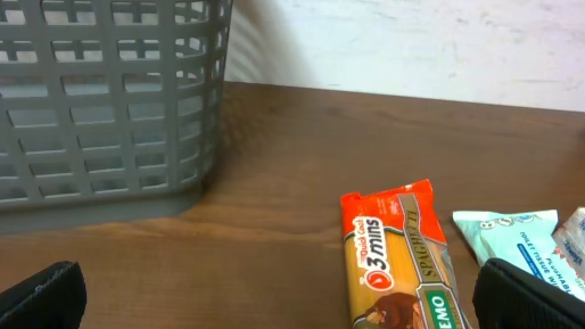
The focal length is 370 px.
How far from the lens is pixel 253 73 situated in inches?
24.04

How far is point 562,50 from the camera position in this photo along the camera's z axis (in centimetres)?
59.3

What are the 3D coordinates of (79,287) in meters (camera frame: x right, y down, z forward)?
(-0.050, 0.029, 0.085)

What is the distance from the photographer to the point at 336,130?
514 mm

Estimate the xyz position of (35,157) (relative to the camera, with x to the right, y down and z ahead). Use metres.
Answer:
(-0.184, -0.005, 0.256)

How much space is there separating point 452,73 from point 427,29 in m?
0.091

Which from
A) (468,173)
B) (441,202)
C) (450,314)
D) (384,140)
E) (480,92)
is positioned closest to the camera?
(450,314)

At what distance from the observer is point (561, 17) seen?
1.855ft

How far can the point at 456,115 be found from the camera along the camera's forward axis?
1.940 feet

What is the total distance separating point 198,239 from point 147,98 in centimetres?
13.6

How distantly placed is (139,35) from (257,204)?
201 mm

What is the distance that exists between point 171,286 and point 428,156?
0.349 meters

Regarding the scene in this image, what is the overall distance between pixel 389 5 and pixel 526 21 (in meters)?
0.213

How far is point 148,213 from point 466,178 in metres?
0.361

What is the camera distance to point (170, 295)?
0.278m

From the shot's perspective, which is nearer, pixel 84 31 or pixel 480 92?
pixel 84 31

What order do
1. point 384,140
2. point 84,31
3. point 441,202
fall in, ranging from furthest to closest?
1. point 384,140
2. point 441,202
3. point 84,31

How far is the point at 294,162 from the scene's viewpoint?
44.0cm

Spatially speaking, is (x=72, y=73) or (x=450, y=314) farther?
(x=450, y=314)

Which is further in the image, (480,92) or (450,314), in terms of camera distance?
(480,92)

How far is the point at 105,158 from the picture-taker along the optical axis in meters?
0.280

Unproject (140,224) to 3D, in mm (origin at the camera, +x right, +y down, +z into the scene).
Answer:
(-138, 55, 332)

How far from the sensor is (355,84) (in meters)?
0.624
